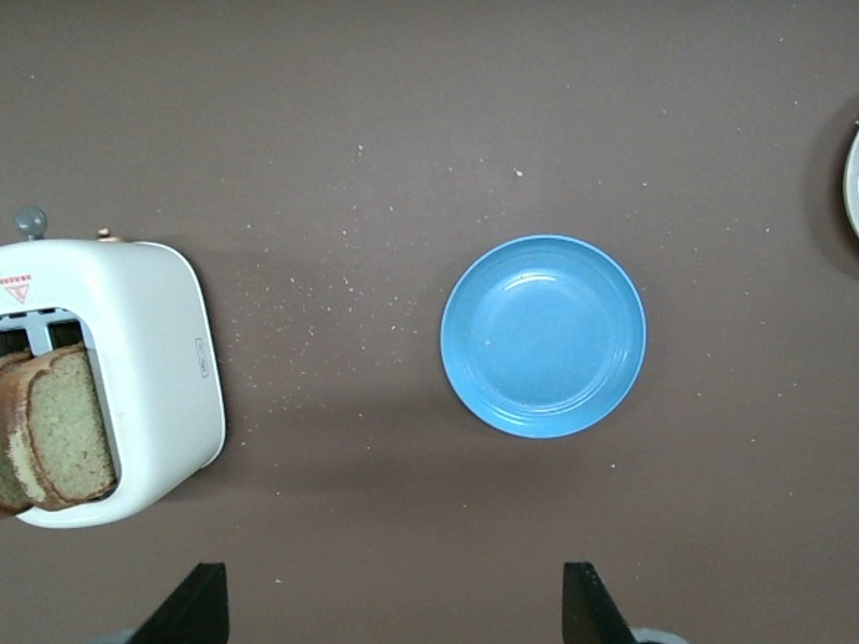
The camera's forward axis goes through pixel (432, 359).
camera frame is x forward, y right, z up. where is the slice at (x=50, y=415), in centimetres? (37.8, -25.6, -3.8)
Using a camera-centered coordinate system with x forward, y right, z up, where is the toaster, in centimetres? (41.1, -28.5, 4.7)
